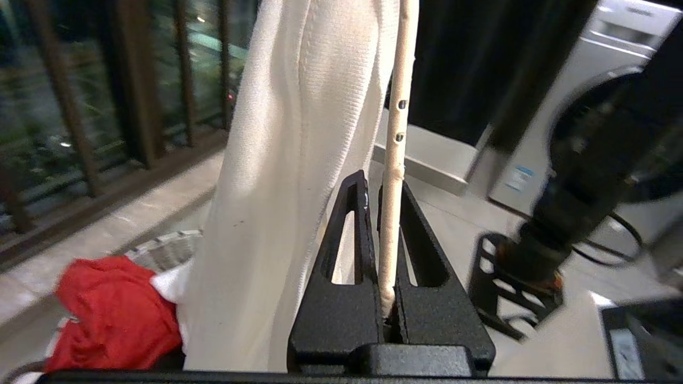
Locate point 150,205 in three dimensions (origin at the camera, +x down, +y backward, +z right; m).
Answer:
(0.021, -0.810, -0.447)

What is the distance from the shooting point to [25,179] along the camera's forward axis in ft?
1.956

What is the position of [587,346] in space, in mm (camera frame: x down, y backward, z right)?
(100, -229, 163)

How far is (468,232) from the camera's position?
4.426ft

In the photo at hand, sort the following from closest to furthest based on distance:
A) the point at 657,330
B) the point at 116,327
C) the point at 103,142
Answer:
the point at 657,330
the point at 116,327
the point at 103,142

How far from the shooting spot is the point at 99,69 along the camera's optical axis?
2.157 feet

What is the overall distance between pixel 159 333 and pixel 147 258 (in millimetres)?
174

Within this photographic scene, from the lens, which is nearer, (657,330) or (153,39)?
(657,330)

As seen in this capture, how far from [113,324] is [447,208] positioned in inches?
48.34

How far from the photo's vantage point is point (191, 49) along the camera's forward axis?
80.6 centimetres

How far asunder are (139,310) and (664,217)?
72.12 inches

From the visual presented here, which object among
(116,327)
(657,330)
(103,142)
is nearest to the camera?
(657,330)

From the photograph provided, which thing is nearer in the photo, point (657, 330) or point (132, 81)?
point (657, 330)

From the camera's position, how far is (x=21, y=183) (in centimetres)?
58.8

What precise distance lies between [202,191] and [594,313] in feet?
2.766

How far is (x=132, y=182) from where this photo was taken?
77.8 centimetres

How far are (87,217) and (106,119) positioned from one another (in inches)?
7.90

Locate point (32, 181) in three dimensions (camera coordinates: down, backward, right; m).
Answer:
(-0.025, -0.607, -0.544)

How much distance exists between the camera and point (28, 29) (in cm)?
53.5

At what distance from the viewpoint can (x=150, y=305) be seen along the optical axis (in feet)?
1.772

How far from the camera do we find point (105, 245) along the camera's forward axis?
70.9 cm

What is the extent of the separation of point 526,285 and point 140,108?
77.5 cm
